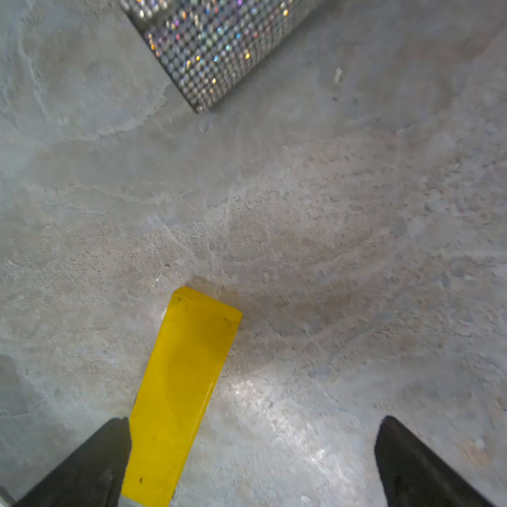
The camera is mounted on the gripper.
[request] In image terms, is the loose yellow block seen at <182, 385> left of the end effector?
[reply] Yep
[request] In image terms, is the glittery microphone seen at <209, 43> left of the end effector?
[reply] Yep
[request] What advance is still needed to bring the fingertips level with the loose yellow block seen at <182, 385> in centimeters? Just the number.
[reply] 1.9
[request] Give the along-axis distance from the fingertip plane to the glittery microphone seen at <209, 43>. I need it in centimeters. Just the number.
[reply] 4.0
